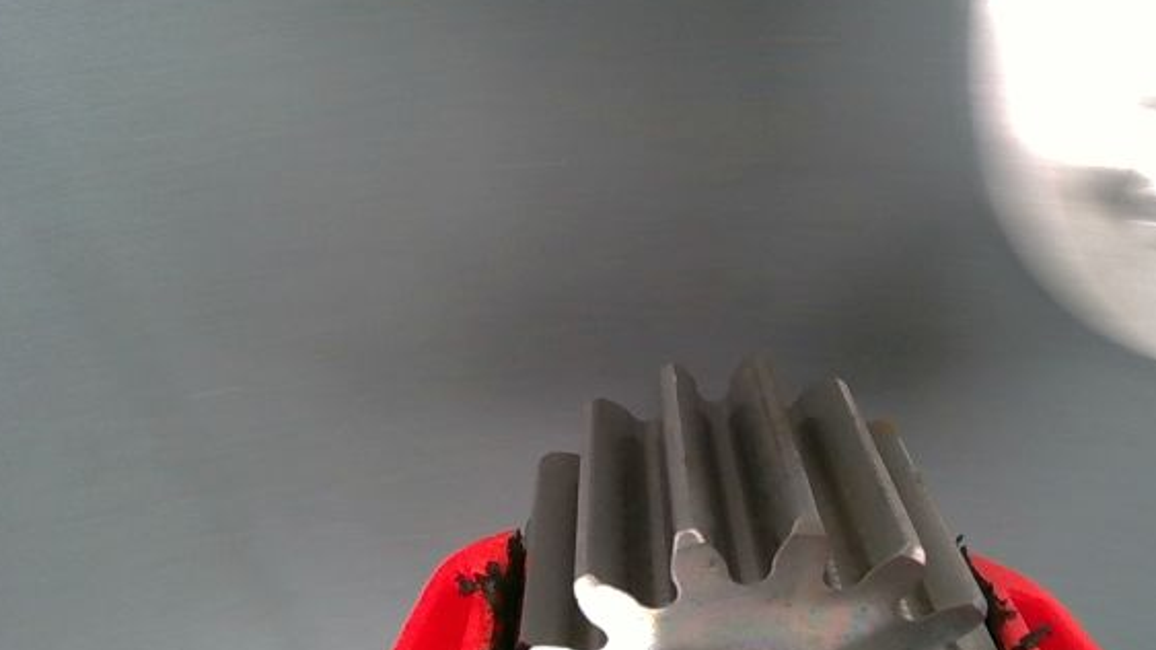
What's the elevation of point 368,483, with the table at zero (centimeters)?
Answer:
0.0cm
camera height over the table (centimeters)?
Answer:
12.7cm
